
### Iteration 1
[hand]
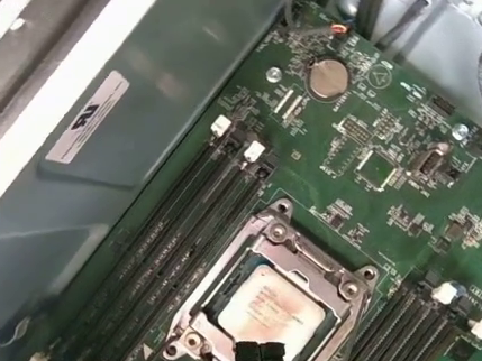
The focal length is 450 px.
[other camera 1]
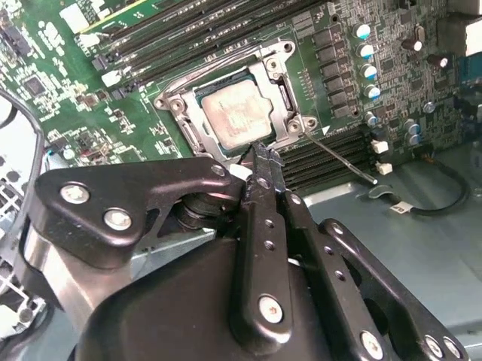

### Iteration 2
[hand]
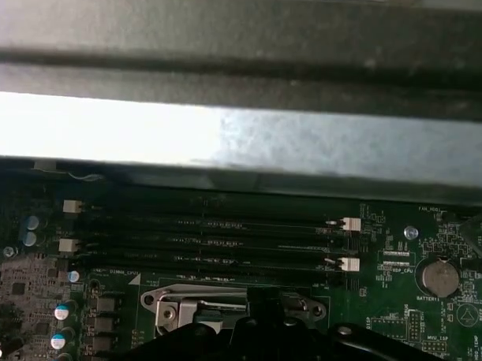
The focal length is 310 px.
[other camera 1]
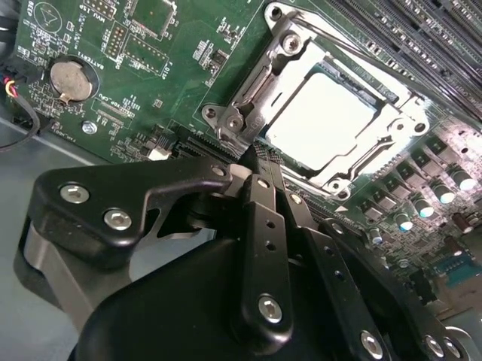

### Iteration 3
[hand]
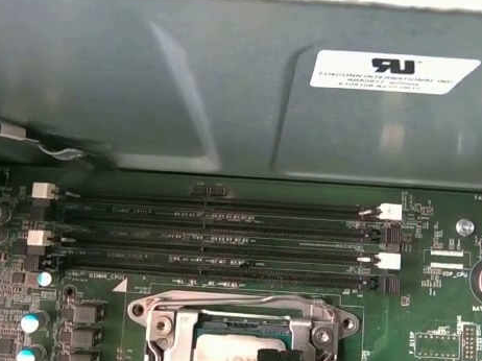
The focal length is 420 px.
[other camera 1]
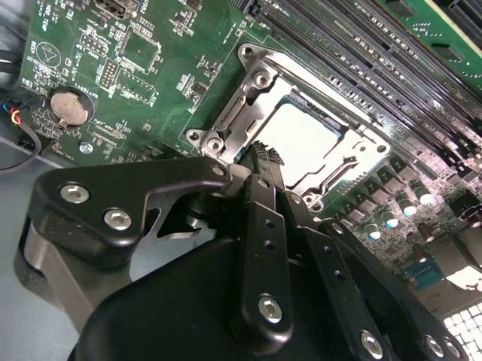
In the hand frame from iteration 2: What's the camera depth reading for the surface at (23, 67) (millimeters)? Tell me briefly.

It's 33 mm away.

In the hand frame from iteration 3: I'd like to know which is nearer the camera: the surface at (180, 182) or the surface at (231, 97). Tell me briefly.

That's the surface at (231, 97).

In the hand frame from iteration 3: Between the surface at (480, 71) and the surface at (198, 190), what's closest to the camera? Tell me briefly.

The surface at (480, 71) is closest.

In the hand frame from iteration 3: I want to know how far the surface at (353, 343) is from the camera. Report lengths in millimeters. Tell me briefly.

Close to 178 mm.

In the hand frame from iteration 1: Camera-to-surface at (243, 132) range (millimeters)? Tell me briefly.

The depth is 216 mm.

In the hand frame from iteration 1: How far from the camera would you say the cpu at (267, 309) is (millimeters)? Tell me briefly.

220 mm from the camera.

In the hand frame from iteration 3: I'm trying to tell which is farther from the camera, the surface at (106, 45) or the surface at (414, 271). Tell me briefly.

Probably the surface at (414, 271).

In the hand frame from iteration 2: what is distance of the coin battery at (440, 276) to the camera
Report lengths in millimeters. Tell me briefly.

It's 169 mm away.

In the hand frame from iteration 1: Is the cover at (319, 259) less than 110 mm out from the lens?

no

